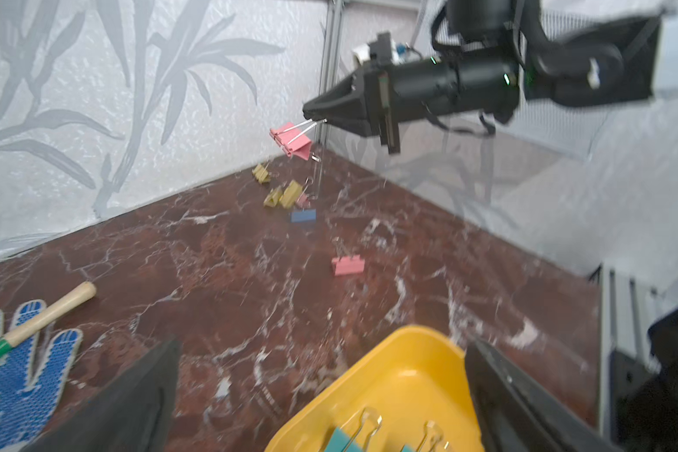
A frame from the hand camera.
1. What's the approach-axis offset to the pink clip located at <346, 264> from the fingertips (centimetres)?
31.7 cm
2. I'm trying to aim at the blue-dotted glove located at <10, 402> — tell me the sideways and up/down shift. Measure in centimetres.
left 30.6 cm, then down 21.9 cm
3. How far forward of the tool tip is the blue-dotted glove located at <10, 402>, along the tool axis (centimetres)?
10.7 cm
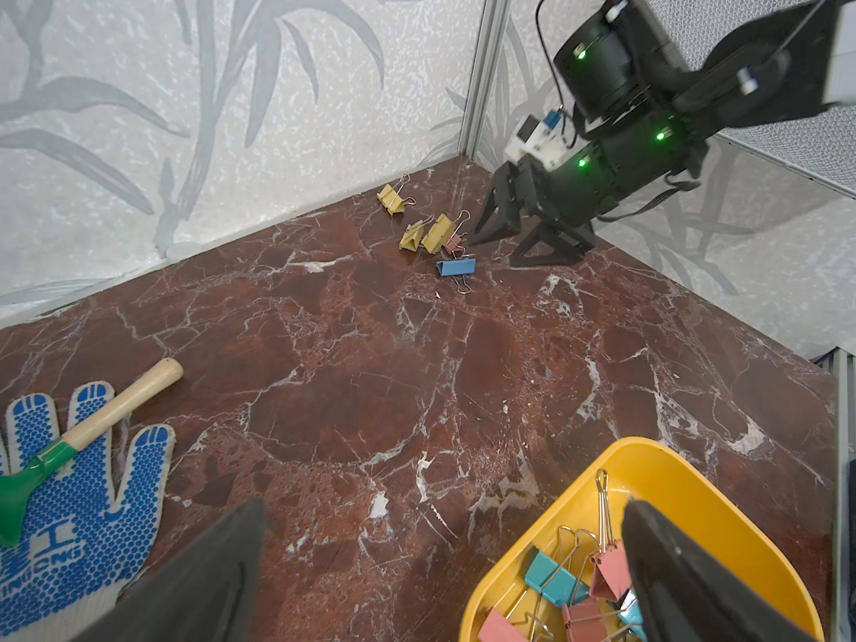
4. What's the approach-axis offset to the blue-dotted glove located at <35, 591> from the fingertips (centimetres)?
7.1 cm
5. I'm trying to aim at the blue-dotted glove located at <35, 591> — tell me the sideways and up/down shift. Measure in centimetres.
left 25.8 cm, then down 16.6 cm
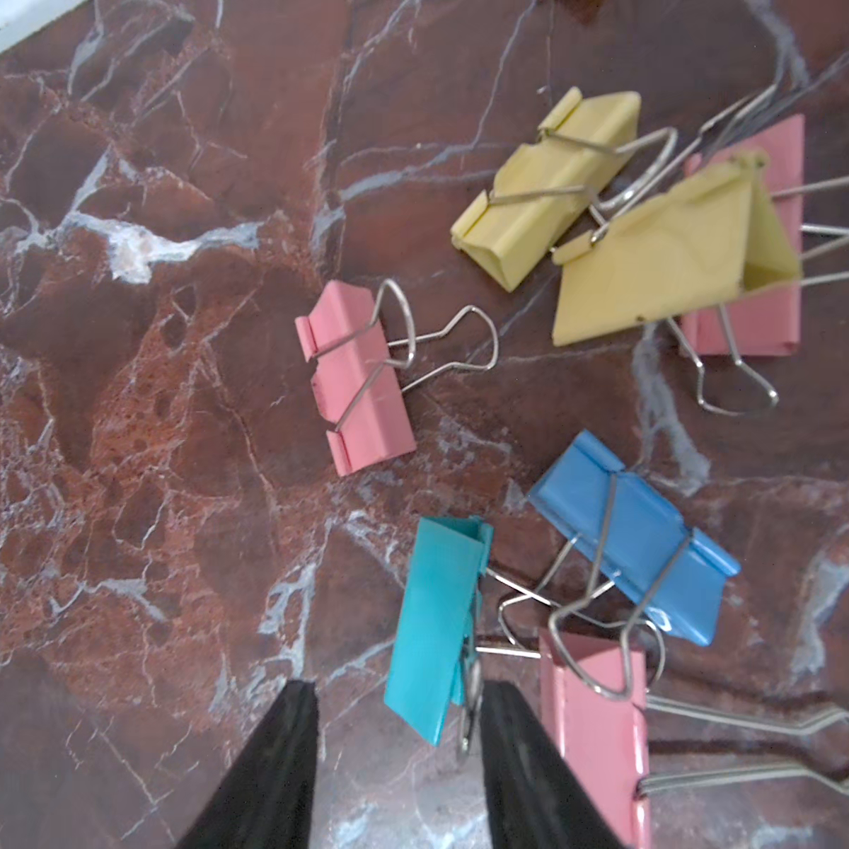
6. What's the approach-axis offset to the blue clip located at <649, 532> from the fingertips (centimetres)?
3.8 cm
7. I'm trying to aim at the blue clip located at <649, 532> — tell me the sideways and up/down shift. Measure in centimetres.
right 6.5 cm, then up 0.9 cm
